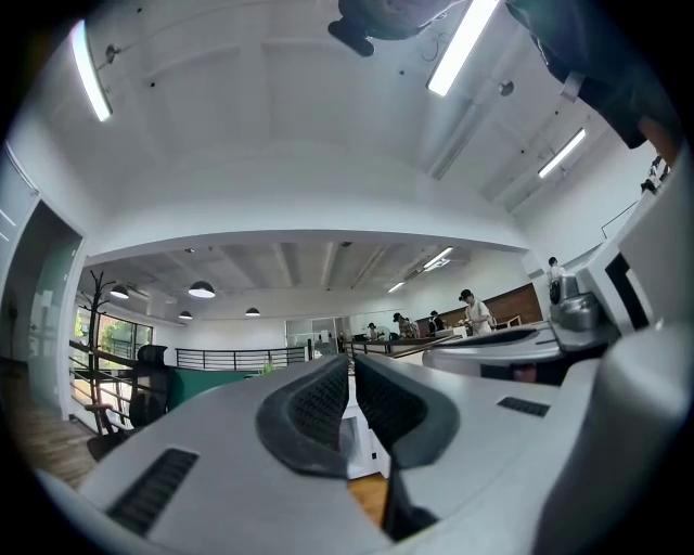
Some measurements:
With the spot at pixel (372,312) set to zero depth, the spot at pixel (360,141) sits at -12ft.
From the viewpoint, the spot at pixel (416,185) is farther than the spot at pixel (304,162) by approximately 1ft.
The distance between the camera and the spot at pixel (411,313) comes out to 19ft.
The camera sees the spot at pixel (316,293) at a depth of 19ft.
